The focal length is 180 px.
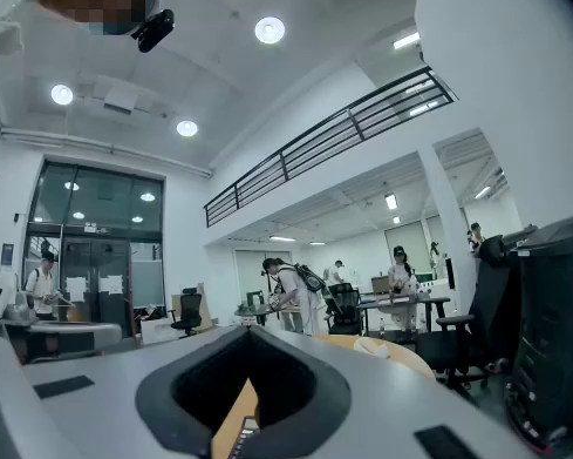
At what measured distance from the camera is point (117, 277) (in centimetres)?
269.8

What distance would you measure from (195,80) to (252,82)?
46.20 inches

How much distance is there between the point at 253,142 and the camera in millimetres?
4035

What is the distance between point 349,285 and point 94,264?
16.980ft

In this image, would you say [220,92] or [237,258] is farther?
[237,258]

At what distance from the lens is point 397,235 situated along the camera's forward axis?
222.98 inches

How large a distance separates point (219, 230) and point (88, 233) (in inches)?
122.97

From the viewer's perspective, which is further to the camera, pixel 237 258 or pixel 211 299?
pixel 237 258

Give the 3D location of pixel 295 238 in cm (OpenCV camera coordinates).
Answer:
(29.5, 28.9, 549.5)

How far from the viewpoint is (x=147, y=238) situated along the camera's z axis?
347.2cm

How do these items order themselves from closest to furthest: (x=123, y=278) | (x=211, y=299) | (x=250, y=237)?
(x=123, y=278), (x=211, y=299), (x=250, y=237)

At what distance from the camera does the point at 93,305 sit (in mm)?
2086

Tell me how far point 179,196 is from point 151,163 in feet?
3.941

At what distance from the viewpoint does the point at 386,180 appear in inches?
123.99

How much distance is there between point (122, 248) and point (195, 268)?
1.880m

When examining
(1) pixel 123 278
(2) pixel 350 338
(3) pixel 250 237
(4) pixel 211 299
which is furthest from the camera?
(3) pixel 250 237

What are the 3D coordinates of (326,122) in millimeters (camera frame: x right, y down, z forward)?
(750, -1866, 2904)

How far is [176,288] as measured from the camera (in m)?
3.592

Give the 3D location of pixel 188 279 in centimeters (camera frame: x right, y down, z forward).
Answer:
(-245.1, 127.9, 388.5)

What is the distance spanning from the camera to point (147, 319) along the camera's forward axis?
2.718 m

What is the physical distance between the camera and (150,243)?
3.537 m

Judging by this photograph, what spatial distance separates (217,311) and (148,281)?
6.571 ft

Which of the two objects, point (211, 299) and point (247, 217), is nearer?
point (247, 217)
